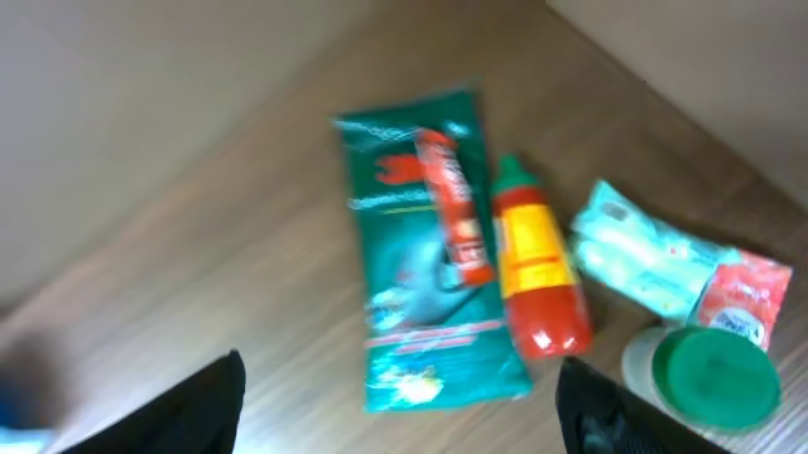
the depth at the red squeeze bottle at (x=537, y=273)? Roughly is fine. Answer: It's about 33 centimeters away.
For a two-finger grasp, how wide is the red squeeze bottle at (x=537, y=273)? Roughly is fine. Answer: The red squeeze bottle at (x=537, y=273): about 6 centimeters.
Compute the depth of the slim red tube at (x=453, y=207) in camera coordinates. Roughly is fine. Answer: Roughly 39 centimeters from the viewpoint.
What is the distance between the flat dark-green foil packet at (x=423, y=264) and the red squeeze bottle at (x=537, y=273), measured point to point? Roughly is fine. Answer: ~11 centimeters
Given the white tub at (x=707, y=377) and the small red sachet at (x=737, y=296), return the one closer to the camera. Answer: The white tub sits closer.
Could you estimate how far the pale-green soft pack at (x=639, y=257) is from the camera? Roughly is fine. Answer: 34 centimeters from the camera.
